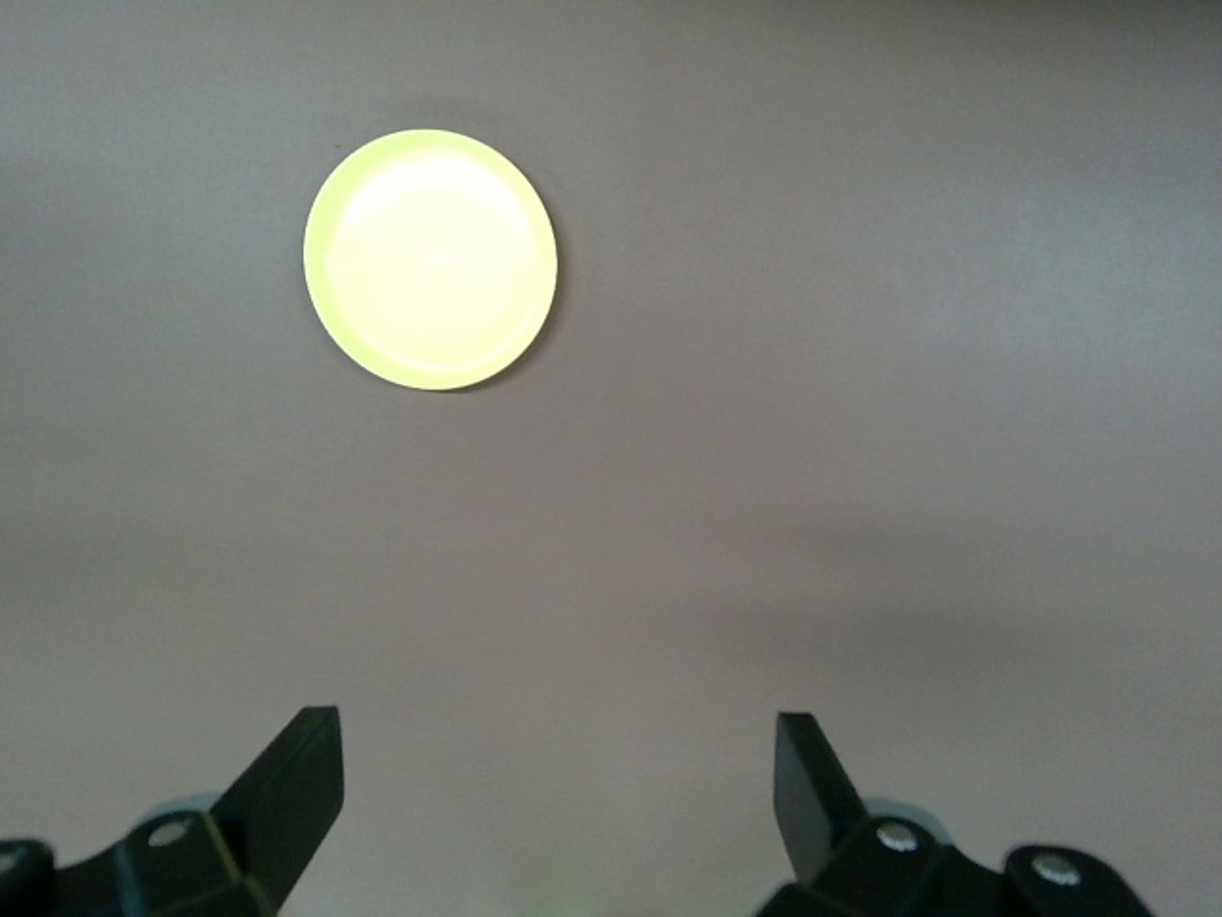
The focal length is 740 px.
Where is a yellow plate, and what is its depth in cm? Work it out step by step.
Position in the image: (430, 243)
Endpoints: (430, 130), (430, 388)
Span in the image = 388 − 130 = 258 px
Actual span ≈ 18.7 cm
Distance from the camera = focal length × actual span / span in the image = 740 × 18.7 / 258 = 53.6 cm
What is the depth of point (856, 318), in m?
0.568
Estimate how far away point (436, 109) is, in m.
0.539
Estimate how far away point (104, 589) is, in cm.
60.5
